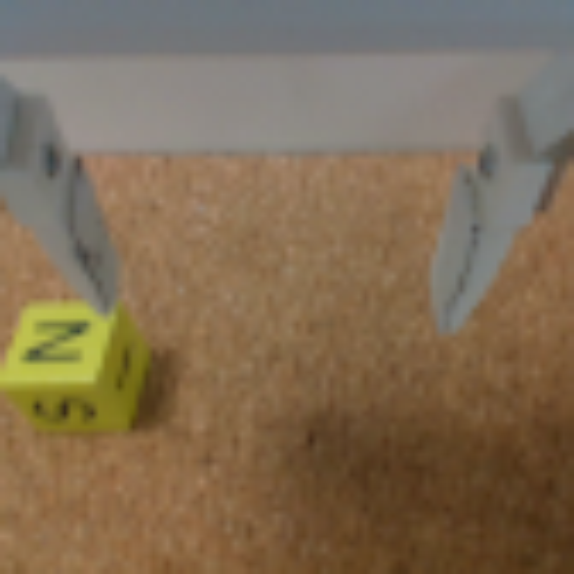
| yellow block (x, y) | x=71, y=372 |
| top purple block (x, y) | top purple block not visible |
